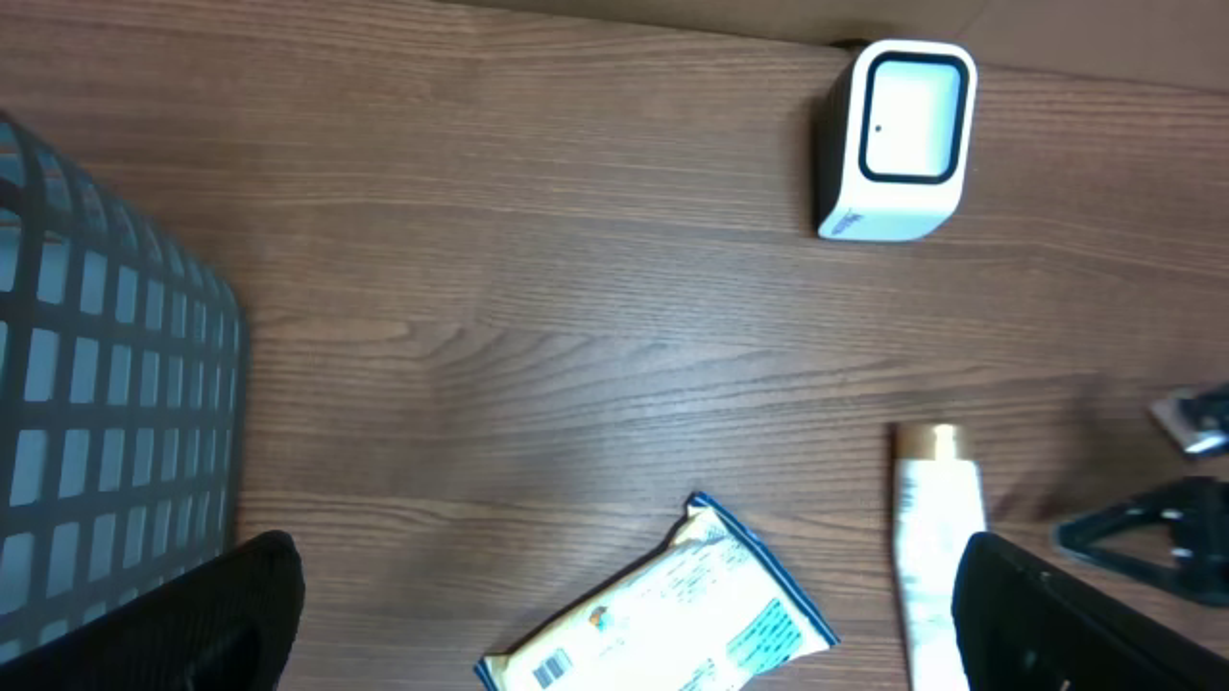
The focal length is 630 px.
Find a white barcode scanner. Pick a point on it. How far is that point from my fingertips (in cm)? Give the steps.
Where the fingertips would meet: pixel (612, 568), depth ≈ 9.5 cm
White barcode scanner: pixel (893, 118), depth ≈ 41.7 cm
Forward = object depth - fingertip depth = 41.7 - 9.5 = 32.2 cm
Right of the fingertips ≈ 18.6 cm
Down from the fingertips ≈ -18.8 cm
Total distance = √(forward² + right² + down²) = √(32.2² + 18.6² + (-18.8)²) = 41.7 cm
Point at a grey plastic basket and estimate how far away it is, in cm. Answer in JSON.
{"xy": [121, 315], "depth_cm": 26.8}
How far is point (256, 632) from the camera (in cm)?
8.1
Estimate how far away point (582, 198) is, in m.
0.472
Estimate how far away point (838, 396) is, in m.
0.472
